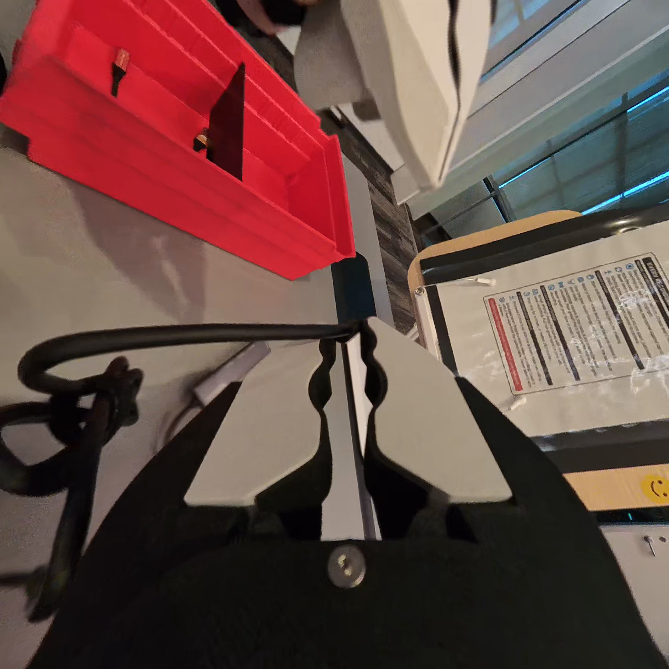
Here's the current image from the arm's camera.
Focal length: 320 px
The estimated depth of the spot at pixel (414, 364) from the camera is 0.1 metres.
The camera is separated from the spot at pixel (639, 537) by 2.6 metres.
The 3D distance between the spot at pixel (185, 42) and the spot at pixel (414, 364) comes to 0.4 metres.
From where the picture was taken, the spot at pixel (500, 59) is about 2.7 metres away.
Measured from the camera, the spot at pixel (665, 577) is 2.5 metres away.
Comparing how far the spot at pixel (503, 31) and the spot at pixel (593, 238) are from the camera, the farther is the spot at pixel (503, 31).
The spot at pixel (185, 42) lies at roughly 0.4 metres from the camera.
